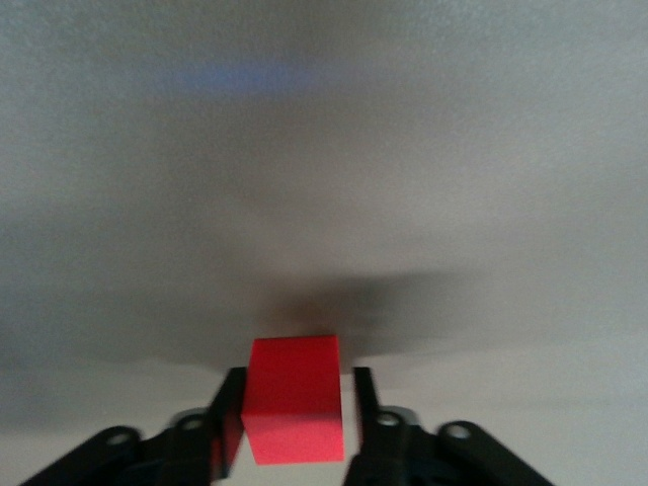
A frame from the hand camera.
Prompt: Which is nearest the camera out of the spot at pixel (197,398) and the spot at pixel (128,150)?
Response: spot at pixel (128,150)

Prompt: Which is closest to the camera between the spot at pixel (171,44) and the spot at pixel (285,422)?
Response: spot at pixel (171,44)

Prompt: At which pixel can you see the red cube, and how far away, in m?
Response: (295,411), 0.135 m

